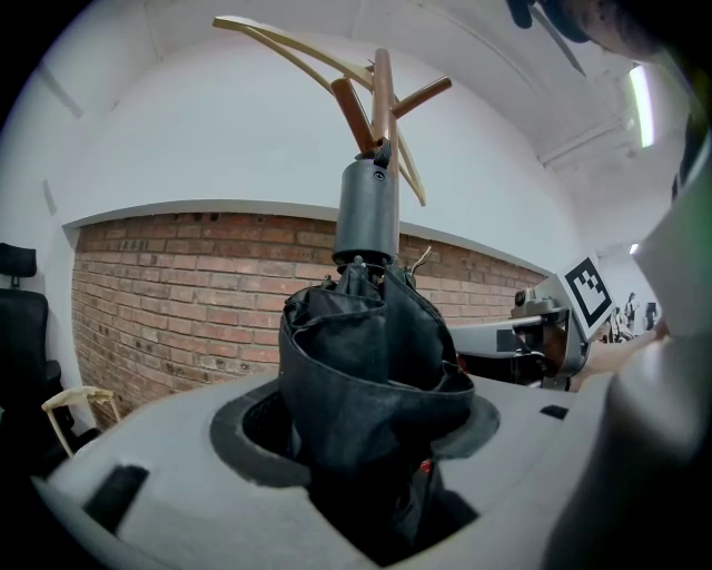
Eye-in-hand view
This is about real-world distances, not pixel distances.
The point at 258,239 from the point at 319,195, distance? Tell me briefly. 26.5 centimetres or so.
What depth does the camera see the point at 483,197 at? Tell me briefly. 63.5 centimetres or so.
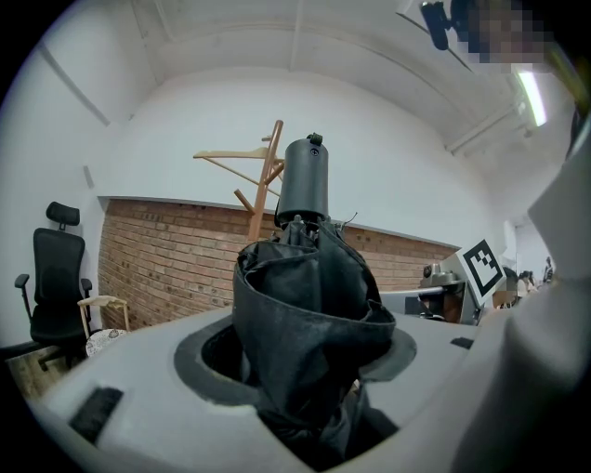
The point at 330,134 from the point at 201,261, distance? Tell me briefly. 125.0 centimetres or so.
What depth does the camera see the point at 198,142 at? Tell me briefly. 75.3 centimetres or so.
